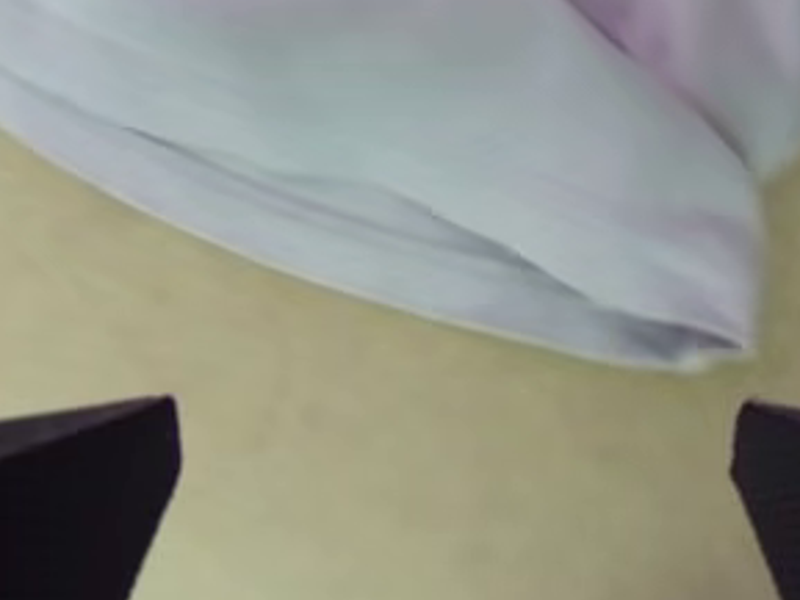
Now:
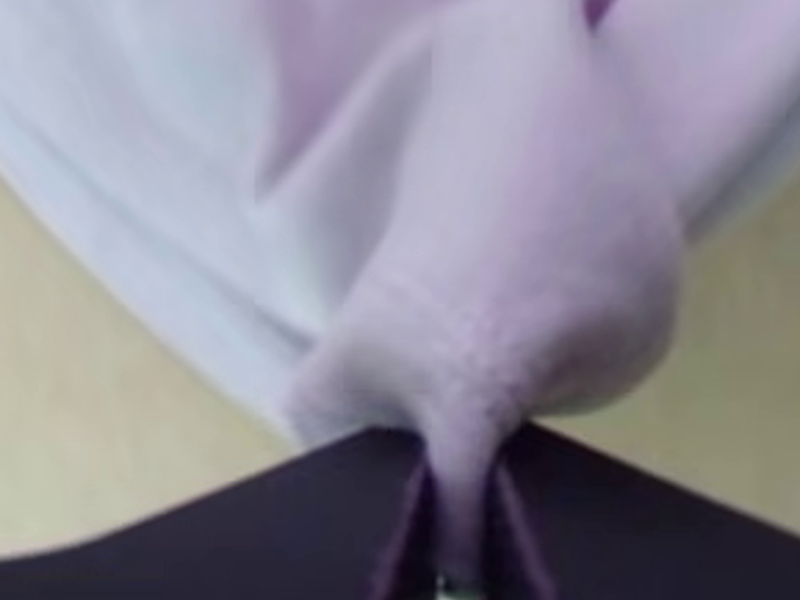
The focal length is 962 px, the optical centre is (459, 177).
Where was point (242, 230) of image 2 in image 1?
[128, 80]
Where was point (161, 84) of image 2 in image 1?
out of view
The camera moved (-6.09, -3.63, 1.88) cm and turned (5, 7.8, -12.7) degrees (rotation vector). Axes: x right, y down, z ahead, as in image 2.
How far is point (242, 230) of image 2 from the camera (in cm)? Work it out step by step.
In image 1: (128, 80)
Lens distortion: too large to triangulate
Depth by eye ≈ 19.5 cm
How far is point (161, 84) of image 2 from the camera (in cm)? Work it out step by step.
In image 1: out of view, so can't triangulate
Depth by eye ≈ 20.3 cm
